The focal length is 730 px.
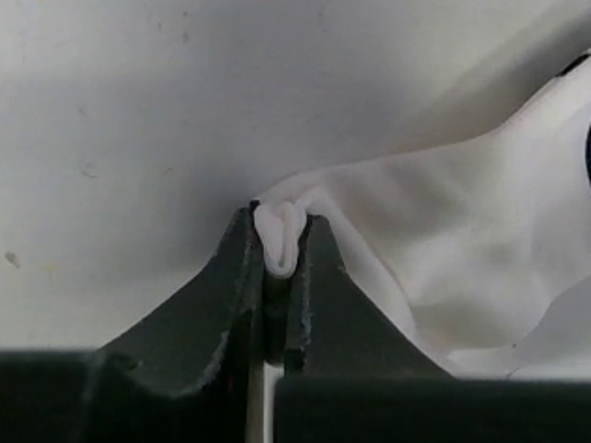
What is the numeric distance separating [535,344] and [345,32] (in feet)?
0.42

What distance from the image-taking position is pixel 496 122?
161 mm

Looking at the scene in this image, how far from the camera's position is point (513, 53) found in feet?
0.49

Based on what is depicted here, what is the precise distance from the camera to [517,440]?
0.03 metres

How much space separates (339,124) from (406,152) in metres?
0.02

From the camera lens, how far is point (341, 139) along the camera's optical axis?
15.0 centimetres

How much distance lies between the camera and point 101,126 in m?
0.13

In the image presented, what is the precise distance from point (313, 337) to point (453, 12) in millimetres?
81

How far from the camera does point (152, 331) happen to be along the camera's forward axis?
0.09 m

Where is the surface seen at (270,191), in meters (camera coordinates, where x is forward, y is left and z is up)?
(0.153, 0.005, 0.006)

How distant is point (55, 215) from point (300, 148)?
4.9 cm

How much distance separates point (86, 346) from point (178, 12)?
0.08m

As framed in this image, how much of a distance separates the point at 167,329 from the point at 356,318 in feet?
0.08

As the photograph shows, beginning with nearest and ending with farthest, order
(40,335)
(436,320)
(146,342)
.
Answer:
1. (146,342)
2. (40,335)
3. (436,320)

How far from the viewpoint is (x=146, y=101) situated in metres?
0.13

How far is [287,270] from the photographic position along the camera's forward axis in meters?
0.11

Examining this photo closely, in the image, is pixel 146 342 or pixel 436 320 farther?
pixel 436 320

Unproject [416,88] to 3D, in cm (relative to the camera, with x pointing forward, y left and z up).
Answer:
(14.8, -2.5, 2.7)

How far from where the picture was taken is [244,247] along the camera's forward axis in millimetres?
120

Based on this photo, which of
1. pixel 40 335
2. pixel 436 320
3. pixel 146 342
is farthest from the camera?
pixel 436 320

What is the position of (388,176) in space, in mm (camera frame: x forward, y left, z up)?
(158, -20, 10)

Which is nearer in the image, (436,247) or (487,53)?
(487,53)

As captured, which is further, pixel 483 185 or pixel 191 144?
pixel 483 185
